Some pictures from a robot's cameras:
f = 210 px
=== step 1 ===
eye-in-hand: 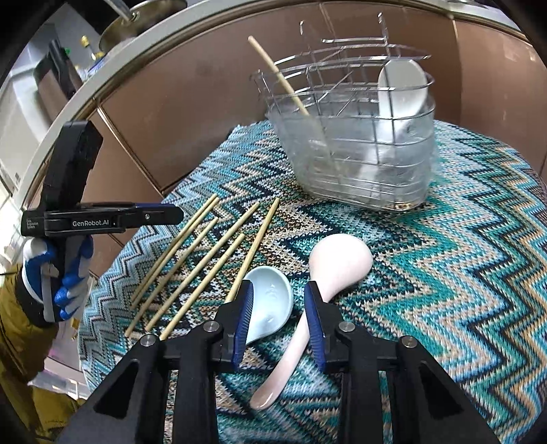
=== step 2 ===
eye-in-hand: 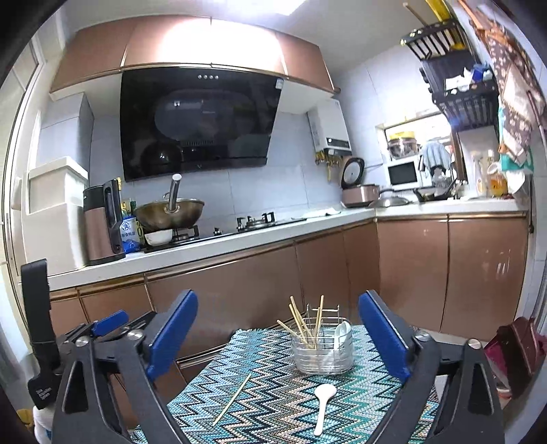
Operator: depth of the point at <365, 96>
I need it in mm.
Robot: 1505 mm.
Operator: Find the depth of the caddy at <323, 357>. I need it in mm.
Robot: 419 mm.
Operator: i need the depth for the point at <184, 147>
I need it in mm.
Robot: 987 mm.
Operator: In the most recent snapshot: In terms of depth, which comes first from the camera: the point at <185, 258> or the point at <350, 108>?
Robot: The point at <185, 258>.
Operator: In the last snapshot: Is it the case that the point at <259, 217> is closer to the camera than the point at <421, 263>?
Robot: No.
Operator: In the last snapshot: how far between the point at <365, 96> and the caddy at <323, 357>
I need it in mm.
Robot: 2000 mm.
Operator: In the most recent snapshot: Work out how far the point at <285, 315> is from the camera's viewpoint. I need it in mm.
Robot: 827 mm.
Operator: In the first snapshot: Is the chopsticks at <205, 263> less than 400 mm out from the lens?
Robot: Yes.
